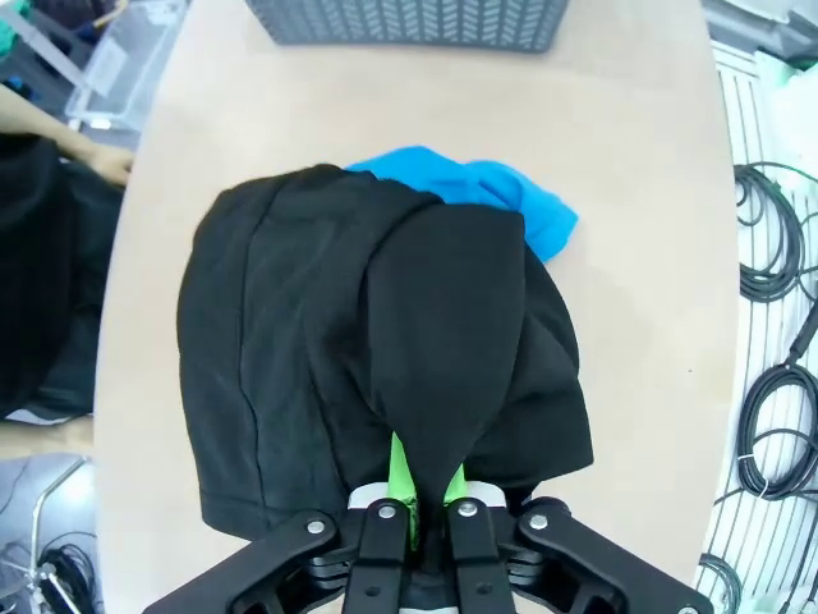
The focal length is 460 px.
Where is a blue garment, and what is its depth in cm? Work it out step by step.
Location: (492, 184)
Opposite edges: (392, 151), (569, 235)
Size in the image = sqrt((569 - 392)**2 + (235 - 151)**2) = 196 px
True size ~ 14.8 cm
Distance from the camera = focal length * true size / size in the image = 460 * 14.8 / 196 = 34.7 cm
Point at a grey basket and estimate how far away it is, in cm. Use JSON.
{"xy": [487, 24], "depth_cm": 34.6}
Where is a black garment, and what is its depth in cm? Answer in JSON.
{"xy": [58, 207], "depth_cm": 41.5}
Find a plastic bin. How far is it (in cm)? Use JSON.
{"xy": [125, 67], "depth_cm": 143.3}
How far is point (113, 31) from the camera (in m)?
1.34
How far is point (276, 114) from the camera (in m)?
0.39
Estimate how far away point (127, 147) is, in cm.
138.5
